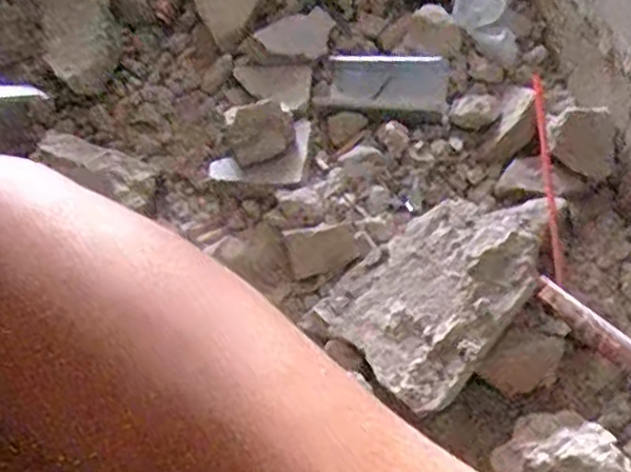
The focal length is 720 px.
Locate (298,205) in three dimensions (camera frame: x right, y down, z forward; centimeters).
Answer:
(-1.7, -3.0, 72.3)

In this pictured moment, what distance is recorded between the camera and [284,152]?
0.769 meters

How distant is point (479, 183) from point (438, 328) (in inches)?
7.72

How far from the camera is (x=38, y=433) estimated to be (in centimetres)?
28.0

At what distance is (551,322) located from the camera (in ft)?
2.045

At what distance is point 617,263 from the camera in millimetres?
668

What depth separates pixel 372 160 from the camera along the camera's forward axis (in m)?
0.769

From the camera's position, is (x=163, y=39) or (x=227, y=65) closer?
(x=163, y=39)

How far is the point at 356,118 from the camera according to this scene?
0.822 metres

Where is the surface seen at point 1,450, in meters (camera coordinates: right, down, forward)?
(-0.119, 0.082, 0.280)

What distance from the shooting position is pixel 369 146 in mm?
778

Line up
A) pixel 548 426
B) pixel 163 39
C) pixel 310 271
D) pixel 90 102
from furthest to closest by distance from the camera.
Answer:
1. pixel 90 102
2. pixel 163 39
3. pixel 310 271
4. pixel 548 426

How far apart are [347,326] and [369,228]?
0.114 metres

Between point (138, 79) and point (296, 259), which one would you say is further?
point (138, 79)

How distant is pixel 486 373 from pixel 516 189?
21.5cm

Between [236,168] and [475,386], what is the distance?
1.115 feet

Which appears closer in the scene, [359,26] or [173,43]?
[173,43]

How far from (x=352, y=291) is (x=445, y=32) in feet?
1.203

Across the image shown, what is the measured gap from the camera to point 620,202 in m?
0.672

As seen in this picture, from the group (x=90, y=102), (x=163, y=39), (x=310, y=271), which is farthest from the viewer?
(x=90, y=102)

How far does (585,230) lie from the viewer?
0.685 m

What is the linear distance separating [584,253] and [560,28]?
26.5 cm

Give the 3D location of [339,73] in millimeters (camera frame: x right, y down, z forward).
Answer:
(28, -186, 821)
